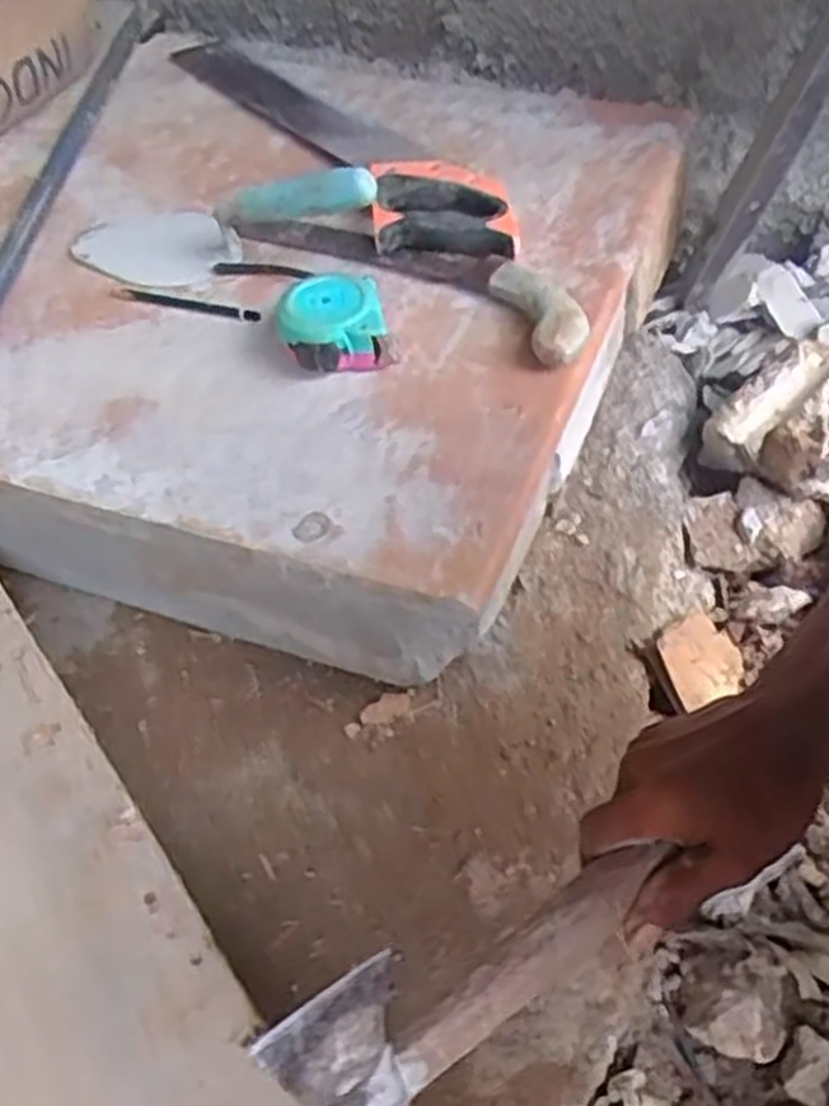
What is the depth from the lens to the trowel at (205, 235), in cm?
77.7
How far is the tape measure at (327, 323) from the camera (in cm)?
71.4
